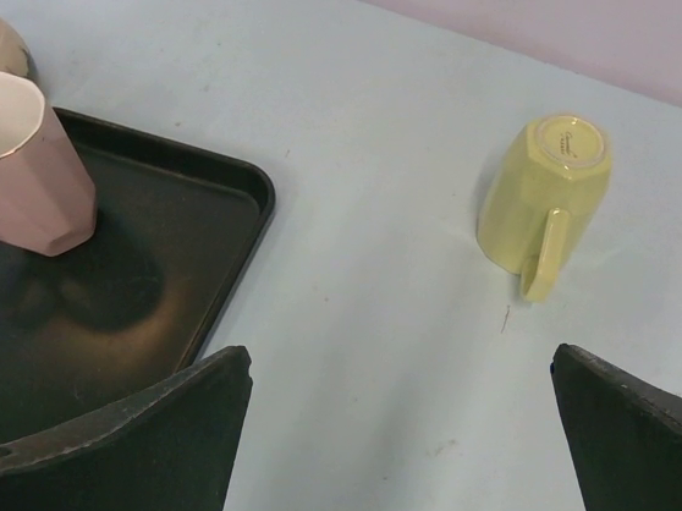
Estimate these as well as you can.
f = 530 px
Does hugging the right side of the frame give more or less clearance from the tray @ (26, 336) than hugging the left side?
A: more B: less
A
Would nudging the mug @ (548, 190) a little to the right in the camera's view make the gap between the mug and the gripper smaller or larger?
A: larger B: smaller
A
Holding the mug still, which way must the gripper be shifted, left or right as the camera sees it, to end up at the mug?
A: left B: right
B
